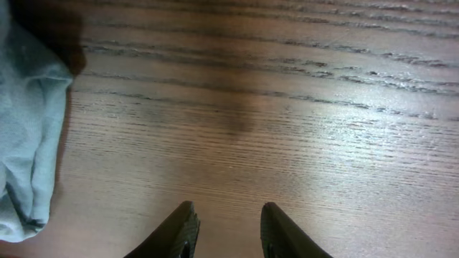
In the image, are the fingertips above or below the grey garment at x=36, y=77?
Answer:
below
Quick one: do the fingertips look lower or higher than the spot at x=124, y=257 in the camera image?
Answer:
higher
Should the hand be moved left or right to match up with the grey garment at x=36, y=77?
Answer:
left
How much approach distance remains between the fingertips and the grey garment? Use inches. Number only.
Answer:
0.6
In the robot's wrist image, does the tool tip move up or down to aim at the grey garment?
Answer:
up
